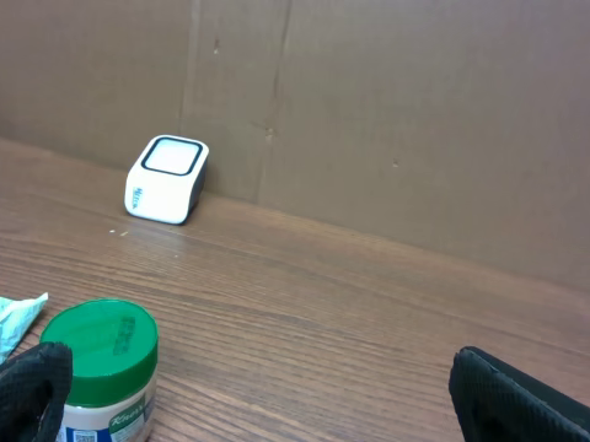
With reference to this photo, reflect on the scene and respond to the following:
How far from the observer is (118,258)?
43.8cm

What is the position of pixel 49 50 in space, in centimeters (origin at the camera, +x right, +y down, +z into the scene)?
(-41.8, -29.1, 64.1)

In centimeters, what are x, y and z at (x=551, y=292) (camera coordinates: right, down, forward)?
(35.5, 10.0, 58.2)

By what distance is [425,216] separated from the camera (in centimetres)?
61.7

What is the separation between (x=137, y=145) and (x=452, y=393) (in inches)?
26.54

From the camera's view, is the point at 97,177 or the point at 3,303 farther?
the point at 97,177

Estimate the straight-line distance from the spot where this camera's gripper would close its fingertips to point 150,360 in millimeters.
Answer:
159

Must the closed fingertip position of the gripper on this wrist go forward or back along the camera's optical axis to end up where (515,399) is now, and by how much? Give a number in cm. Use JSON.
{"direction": "back", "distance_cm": 2.0}

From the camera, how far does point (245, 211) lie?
0.625 meters

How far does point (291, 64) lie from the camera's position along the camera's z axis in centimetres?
57.5

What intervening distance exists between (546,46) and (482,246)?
0.275 meters

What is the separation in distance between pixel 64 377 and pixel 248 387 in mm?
249

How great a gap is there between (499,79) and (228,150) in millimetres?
393

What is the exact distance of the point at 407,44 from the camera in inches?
21.20

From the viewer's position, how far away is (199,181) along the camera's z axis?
575 mm

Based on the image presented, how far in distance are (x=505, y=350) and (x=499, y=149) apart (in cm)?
27.2

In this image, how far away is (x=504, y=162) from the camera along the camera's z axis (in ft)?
1.865

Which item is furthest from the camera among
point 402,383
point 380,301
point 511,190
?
point 511,190

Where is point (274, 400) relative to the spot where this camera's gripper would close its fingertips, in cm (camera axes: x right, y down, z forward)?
(-0.8, 10.7, 21.8)

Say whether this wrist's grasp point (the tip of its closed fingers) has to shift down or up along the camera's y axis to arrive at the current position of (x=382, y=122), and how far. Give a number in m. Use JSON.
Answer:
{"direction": "up", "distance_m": 0.176}

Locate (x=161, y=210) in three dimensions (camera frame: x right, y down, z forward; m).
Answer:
(-0.181, -0.014, 0.528)

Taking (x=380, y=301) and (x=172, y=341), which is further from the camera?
(x=380, y=301)

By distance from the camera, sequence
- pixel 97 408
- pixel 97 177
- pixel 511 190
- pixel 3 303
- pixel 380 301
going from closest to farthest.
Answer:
1. pixel 97 408
2. pixel 3 303
3. pixel 380 301
4. pixel 511 190
5. pixel 97 177

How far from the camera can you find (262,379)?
32.9 centimetres

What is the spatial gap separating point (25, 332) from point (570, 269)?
2.246ft

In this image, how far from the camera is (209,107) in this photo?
62.1 centimetres
